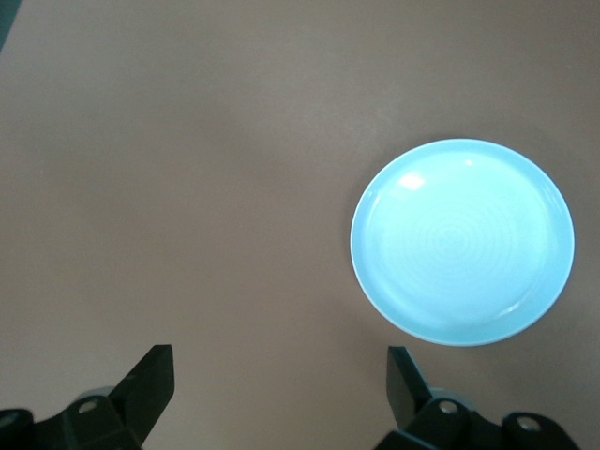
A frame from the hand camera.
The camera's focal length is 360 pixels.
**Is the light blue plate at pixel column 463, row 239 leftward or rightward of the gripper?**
right

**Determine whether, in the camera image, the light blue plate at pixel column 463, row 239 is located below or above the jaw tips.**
above

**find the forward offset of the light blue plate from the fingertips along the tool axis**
17.5 centimeters

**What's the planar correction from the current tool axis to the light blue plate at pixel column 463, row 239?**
right: 15.8 centimeters / up: 3.7 centimeters

